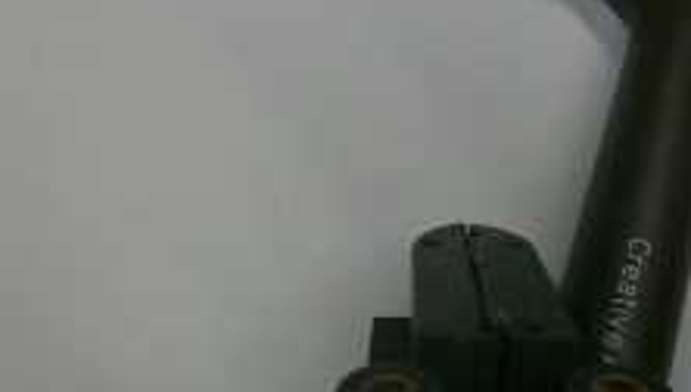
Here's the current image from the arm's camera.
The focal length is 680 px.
Q1. The point at (689,259) or the point at (403,238): which one is nearer the camera? Format: JSON
A1. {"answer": "point at (689,259)"}

Q2. How far does the comb near (661,163) lie from the point of view of this shot, in centimetres? Format: JSON
A2. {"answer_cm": 10.7}

Q3. What's the as-the-crow-flies distance from the point at (378,163) to the comb near (661,163), in centimetres? Format: JSON
A3. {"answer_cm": 5.0}

